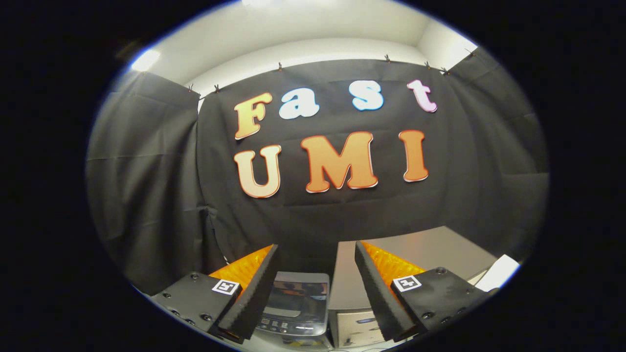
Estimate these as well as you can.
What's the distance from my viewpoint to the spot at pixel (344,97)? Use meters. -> It's roughly 0.864 m from the lens.
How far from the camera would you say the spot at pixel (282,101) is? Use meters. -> Looks like 0.950 m.
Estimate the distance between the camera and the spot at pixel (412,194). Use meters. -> Somewhere near 0.804 m.
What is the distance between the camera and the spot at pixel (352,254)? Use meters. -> Maybe 0.414 m.
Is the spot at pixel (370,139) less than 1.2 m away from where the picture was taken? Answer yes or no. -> Yes
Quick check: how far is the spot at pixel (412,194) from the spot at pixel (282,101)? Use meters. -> Estimated: 1.072 m.
